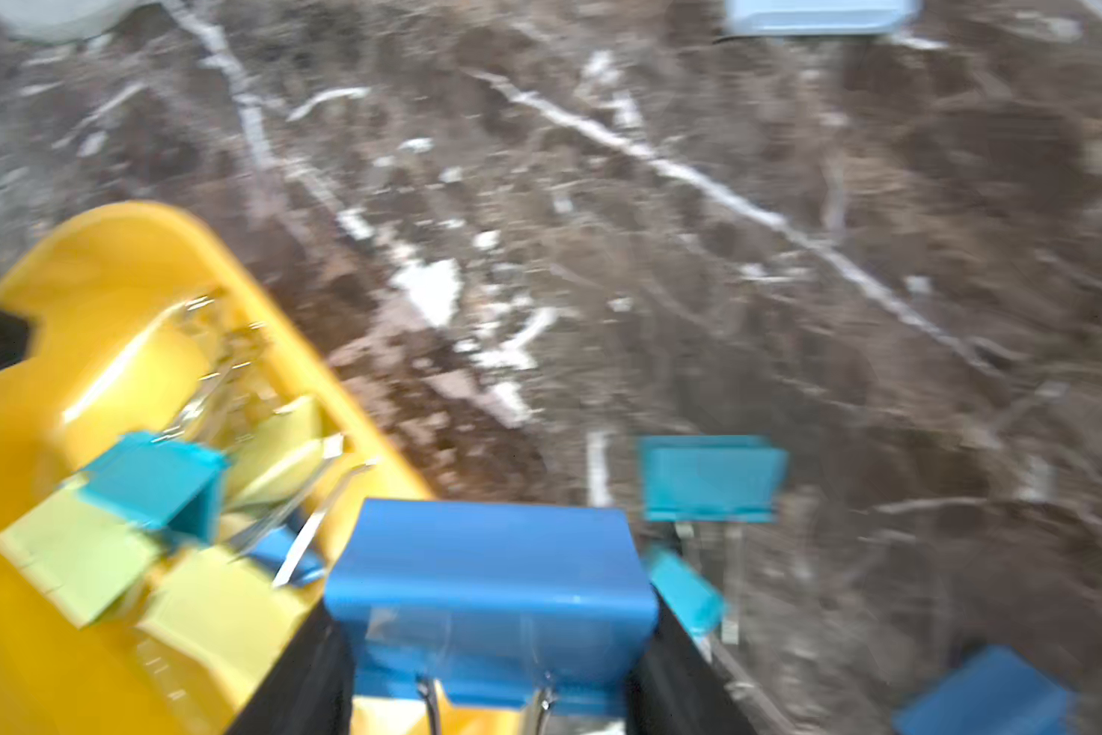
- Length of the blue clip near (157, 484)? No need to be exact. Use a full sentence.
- At full length, the blue clip near (157, 484) measures close to 5 cm.
